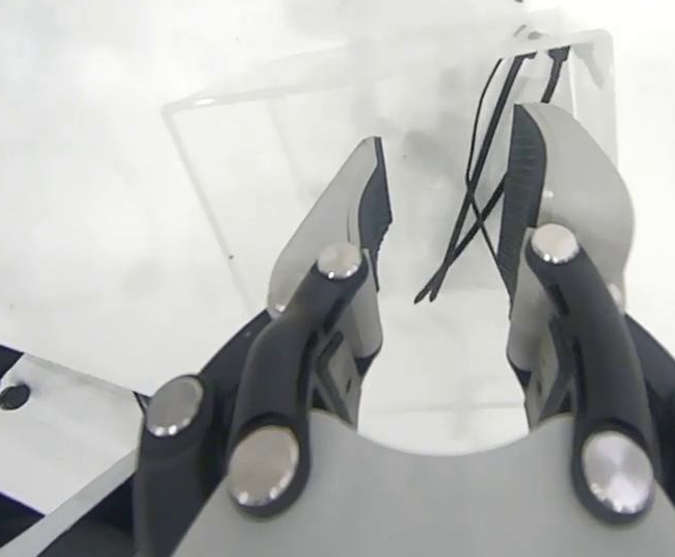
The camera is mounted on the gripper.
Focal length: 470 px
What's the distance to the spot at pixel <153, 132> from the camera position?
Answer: Approx. 16.0cm.
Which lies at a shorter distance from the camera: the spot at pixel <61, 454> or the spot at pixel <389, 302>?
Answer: The spot at pixel <389, 302>.
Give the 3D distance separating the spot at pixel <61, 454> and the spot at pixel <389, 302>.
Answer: Approx. 171.8cm.
